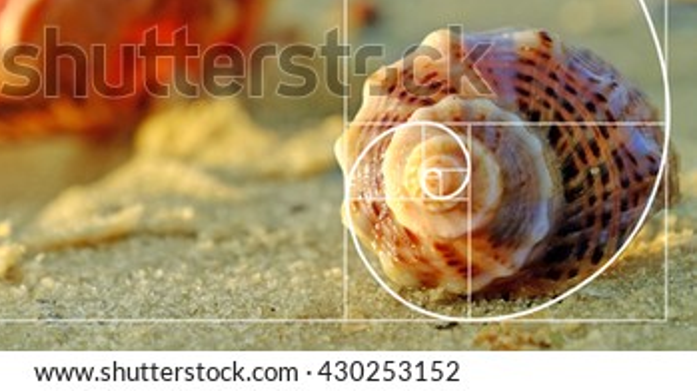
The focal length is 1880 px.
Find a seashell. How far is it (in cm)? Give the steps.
Position in the image: (500, 162)
Edge pixels: (348, 178), (660, 146)
Apparent size = √((660 − 348)² + (178 − 146)²) = 314 px
Actual size ≈ 4.5 cm
Distance from the camera = focal length × actual size ÷ apparent size = 1880 × 4.5 ÷ 314 = 26.9 cm
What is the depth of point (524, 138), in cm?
26.6
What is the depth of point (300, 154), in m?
0.362
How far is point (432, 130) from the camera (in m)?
0.265
